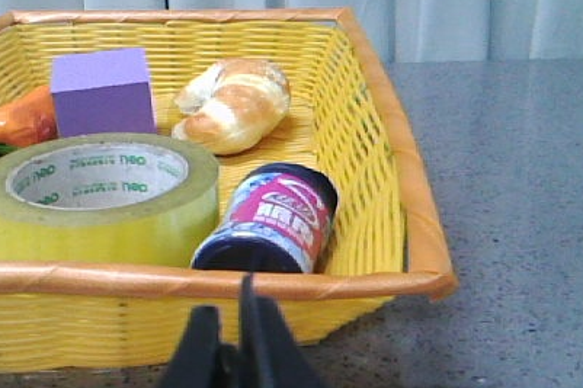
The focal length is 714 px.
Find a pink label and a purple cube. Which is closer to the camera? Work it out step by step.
Pink label: at (270, 220), depth ≈ 28.4 cm
Purple cube: at (104, 91), depth ≈ 43.7 cm
Compare the depths: 28.4 < 43.7
Closer: pink label
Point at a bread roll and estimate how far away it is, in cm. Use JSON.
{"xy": [230, 105], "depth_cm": 45.6}
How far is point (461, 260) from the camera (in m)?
0.353
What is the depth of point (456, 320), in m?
0.305
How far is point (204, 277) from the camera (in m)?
0.227
